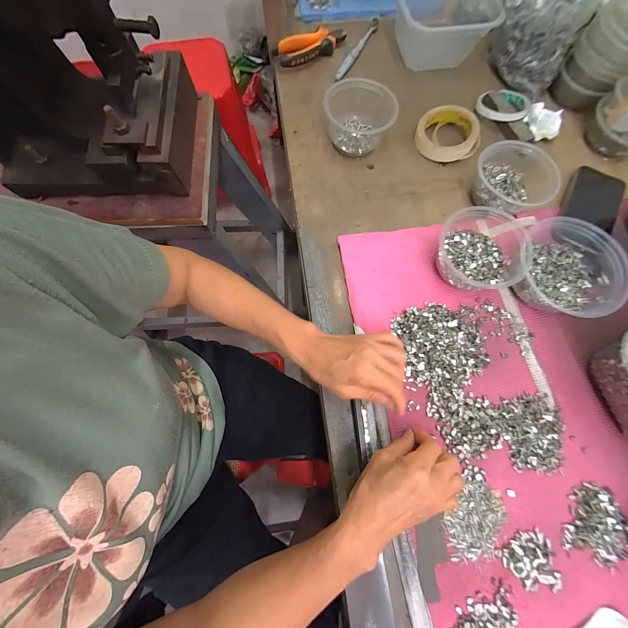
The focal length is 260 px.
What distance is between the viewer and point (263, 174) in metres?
1.18

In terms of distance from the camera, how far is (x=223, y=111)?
0.90 metres

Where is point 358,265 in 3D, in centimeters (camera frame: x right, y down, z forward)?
(6.7, -7.3, 39.9)

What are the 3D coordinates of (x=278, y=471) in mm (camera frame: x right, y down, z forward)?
(-125, 558, 940)

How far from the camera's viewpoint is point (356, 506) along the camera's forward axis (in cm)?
25.7

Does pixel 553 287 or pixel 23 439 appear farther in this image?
pixel 553 287

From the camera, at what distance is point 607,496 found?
318mm

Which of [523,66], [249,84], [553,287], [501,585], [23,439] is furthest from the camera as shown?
[249,84]

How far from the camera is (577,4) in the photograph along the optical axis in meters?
0.43

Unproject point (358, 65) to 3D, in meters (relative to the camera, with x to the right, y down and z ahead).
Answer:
(0.086, -0.483, 0.514)

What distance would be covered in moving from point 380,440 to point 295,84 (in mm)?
630

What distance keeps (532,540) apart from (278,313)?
397 mm

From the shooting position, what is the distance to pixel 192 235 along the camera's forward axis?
515 mm

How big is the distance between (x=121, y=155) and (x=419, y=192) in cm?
47.2

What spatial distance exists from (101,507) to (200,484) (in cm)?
21.6

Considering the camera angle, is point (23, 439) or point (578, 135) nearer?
point (23, 439)

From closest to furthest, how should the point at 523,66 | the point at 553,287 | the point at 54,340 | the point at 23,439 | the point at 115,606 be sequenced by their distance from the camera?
the point at 23,439
the point at 54,340
the point at 115,606
the point at 553,287
the point at 523,66

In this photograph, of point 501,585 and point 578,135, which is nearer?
point 501,585

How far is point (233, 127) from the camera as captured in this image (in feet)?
3.13

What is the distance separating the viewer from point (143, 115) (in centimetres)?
39.9

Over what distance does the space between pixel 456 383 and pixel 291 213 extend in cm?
111.5

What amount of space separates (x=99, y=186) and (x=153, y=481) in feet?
1.54

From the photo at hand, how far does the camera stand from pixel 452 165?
46.1 cm
